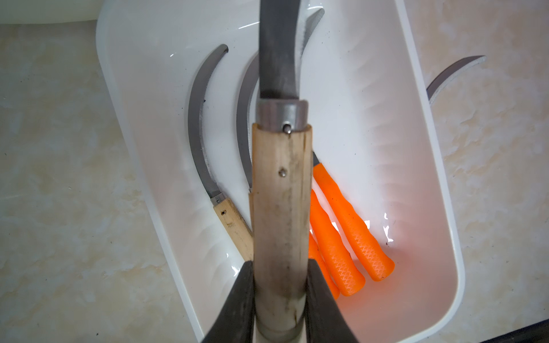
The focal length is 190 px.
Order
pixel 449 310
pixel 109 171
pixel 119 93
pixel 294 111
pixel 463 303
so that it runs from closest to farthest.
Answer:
pixel 294 111 → pixel 119 93 → pixel 449 310 → pixel 109 171 → pixel 463 303

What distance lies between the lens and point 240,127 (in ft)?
0.696

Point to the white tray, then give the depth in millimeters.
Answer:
(371,118), 214 millimeters

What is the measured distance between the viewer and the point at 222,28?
0.208 m

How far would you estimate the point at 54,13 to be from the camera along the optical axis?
0.611 ft

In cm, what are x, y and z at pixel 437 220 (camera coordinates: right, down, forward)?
(15.6, 5.1, 18.6)

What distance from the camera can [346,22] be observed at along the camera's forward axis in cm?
20.5

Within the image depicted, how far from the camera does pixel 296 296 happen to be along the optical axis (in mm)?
66

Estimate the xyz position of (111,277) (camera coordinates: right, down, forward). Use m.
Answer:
(-0.194, 0.125, 0.225)

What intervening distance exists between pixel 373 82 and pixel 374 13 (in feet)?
0.186

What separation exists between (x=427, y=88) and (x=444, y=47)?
0.051m

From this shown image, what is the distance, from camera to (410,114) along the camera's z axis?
17.8 cm

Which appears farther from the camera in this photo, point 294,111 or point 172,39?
point 172,39

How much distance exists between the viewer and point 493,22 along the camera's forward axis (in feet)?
0.777

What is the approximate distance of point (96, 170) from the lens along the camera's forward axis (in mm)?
216

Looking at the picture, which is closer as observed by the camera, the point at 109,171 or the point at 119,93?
the point at 119,93

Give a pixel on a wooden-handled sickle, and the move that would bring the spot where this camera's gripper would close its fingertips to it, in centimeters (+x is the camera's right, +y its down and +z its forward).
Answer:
(280, 190), offset (0.1, -4.3, -3.7)

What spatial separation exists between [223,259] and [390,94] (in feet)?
0.803

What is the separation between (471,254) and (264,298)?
331mm
